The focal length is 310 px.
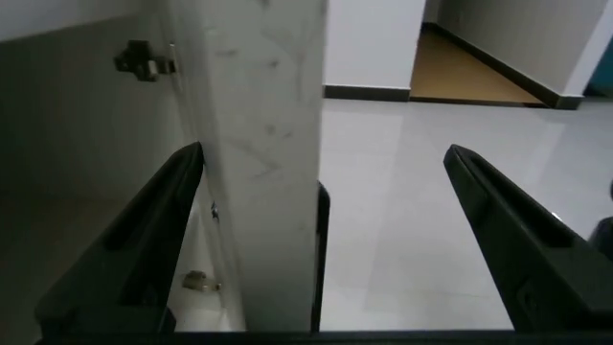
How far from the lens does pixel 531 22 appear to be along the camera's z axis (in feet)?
6.34

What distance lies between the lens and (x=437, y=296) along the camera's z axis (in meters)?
0.82

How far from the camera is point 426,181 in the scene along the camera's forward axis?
120.8 centimetres

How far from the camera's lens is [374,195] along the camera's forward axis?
111.7cm

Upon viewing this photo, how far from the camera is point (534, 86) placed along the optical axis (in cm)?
183.9

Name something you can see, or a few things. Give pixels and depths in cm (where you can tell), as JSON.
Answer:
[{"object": "white cabinet door", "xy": [263, 143]}, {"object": "black handle", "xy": [321, 249]}, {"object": "glossy floor", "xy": [402, 220], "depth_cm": 102.4}]

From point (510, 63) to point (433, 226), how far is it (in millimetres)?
1692

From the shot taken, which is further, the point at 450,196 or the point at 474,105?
the point at 474,105

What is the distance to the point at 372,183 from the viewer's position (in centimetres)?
117.5

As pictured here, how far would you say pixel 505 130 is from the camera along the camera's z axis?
1.50 metres

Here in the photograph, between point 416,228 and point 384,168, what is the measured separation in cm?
33.2

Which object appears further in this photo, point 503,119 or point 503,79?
point 503,79

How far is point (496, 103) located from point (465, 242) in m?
1.20

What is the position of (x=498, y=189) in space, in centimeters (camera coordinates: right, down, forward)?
(6.1, 0.4, 9.9)

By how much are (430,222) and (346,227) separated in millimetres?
289

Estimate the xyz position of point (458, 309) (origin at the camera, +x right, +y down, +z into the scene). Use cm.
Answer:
(39.0, 34.1, 79.2)

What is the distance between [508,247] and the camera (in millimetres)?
90

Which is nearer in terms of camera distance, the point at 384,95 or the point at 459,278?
the point at 459,278
